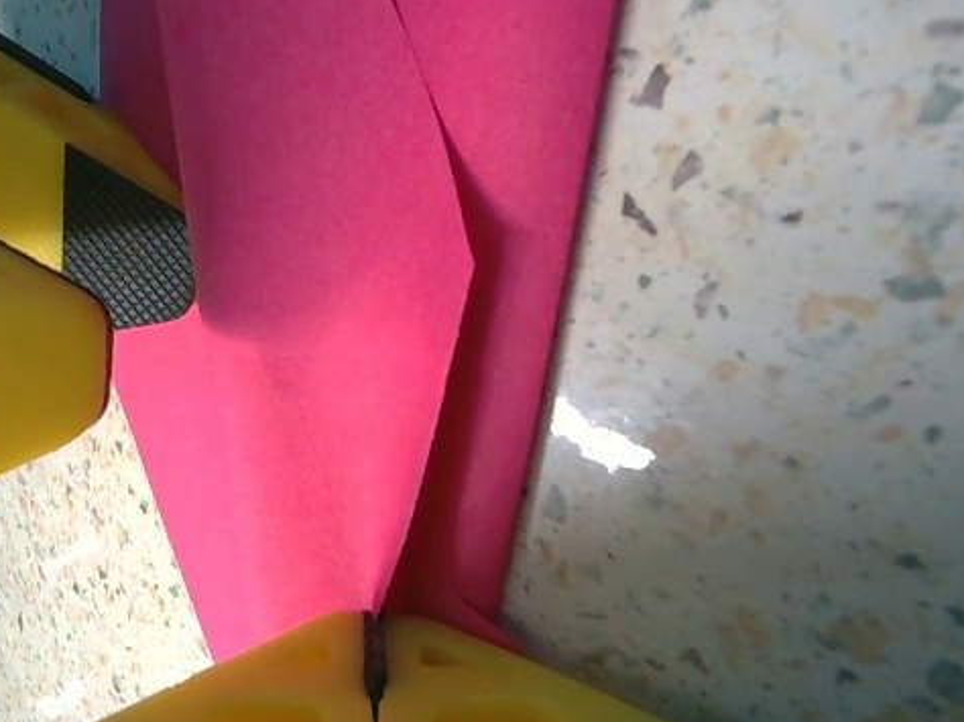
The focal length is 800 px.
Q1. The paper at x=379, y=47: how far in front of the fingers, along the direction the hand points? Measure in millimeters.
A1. 18 mm

